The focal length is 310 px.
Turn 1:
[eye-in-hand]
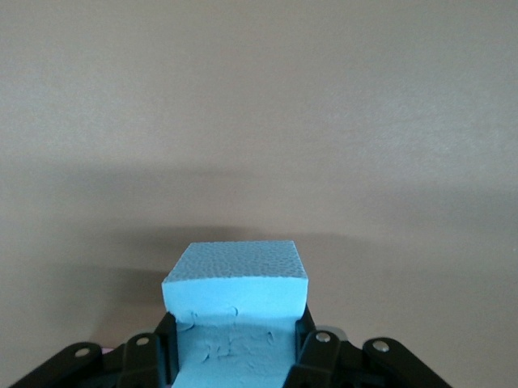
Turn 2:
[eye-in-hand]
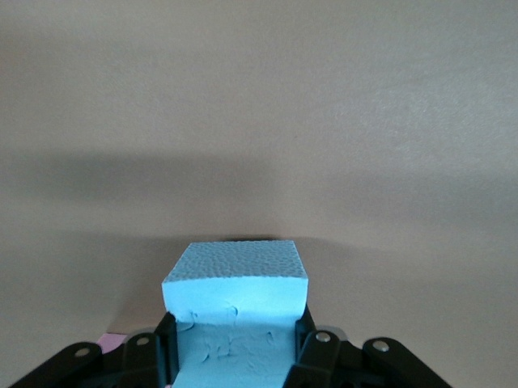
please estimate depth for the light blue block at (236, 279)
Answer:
The light blue block at (236, 279) sits about 123 mm away.
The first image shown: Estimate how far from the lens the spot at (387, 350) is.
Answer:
103 mm or so.
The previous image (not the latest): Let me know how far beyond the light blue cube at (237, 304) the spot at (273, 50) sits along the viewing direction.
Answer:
112 mm farther.
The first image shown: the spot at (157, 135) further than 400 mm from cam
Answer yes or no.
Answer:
No
